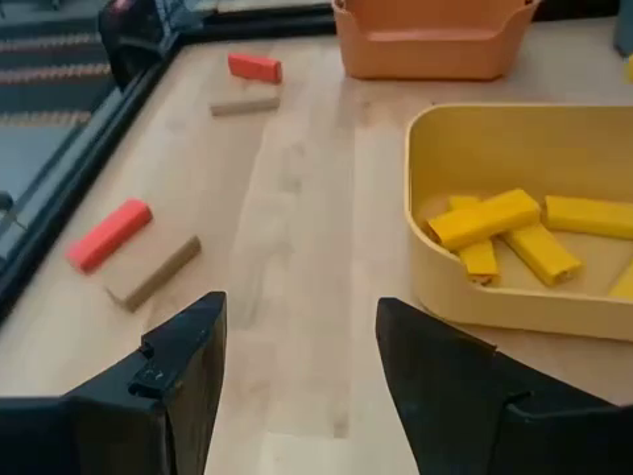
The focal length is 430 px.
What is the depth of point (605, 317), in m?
0.227
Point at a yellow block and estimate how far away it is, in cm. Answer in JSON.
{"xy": [605, 218], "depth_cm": 29.5}
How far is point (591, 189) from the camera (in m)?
0.311
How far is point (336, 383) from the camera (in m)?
0.257
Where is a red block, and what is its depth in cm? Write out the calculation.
Position in the image: (87, 255)
Edges: (74, 266), (145, 203)
Span in the image = √((145 − 74)² + (266 − 203)²) = 95 px
Real span ≈ 7.8 cm
Depth = focal length × real span / span in the image = 430 × 7.8 / 95 = 35.3 cm
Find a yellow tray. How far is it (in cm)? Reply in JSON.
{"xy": [603, 152], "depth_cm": 29.3}
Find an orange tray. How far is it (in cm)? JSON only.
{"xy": [418, 28], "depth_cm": 55.1}
